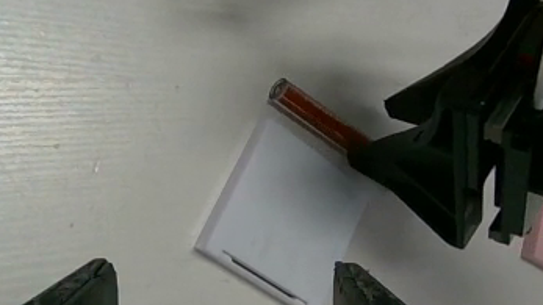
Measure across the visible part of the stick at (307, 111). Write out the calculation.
True span ≈ 5.9 cm
Edges: (273, 87), (358, 149)
Span in the image = √((358 - 273)² + (149 - 87)²) = 105 px
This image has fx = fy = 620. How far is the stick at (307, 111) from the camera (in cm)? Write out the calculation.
Distance from the camera = focal length × true span / span in the image = 620 × 5.9 / 105 = 34.8 cm
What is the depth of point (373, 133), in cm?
35.6
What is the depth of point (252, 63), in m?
0.32
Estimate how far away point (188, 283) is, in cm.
29.3
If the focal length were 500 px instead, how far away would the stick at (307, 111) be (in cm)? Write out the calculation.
Distance from the camera = focal length × true span / span in the image = 500 × 5.9 / 105 = 28.1 cm
